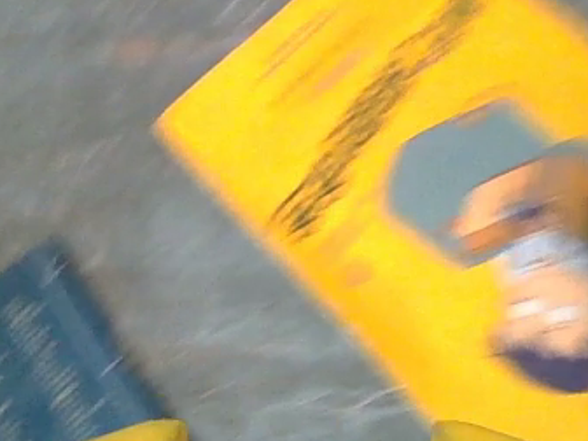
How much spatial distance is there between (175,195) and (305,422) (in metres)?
0.110

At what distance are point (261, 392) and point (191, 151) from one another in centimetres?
9.9

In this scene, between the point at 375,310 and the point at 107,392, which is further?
the point at 107,392

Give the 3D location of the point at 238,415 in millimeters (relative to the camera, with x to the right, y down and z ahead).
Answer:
(-21, 76, 270)

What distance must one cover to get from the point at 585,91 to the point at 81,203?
217mm

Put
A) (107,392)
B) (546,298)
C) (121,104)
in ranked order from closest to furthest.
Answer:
(546,298) < (107,392) < (121,104)

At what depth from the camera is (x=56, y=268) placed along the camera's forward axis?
11.70 inches

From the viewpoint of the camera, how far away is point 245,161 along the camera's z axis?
10.65 inches

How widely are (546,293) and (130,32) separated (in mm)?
221

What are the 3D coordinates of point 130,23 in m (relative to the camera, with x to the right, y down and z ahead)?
(-0.079, -0.095, 0.327)

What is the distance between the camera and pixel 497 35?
0.261m

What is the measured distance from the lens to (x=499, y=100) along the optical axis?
255 mm

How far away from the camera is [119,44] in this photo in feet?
1.070

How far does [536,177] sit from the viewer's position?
0.244 meters

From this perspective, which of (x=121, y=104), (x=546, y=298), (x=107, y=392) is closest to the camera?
(x=546, y=298)

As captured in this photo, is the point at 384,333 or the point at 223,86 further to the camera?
the point at 223,86

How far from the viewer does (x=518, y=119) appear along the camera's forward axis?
25.1 centimetres

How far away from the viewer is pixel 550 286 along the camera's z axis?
23.4cm

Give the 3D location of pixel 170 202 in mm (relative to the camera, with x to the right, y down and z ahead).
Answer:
(-53, -8, 299)

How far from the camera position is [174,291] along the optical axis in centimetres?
28.9

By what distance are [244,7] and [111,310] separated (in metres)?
0.148

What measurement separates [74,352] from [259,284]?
8.1cm

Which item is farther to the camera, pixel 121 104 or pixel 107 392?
pixel 121 104
